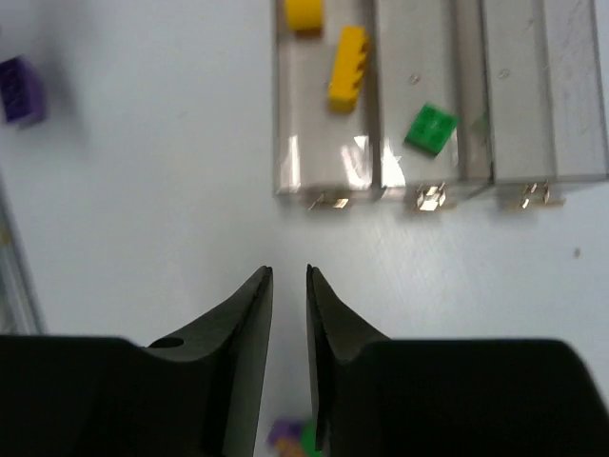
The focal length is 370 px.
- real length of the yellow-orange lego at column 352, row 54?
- 2.8 inches
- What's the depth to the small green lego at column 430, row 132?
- 12.2 inches
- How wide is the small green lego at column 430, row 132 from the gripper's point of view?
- 1.3 inches
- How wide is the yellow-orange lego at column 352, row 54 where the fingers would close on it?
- 1.0 inches
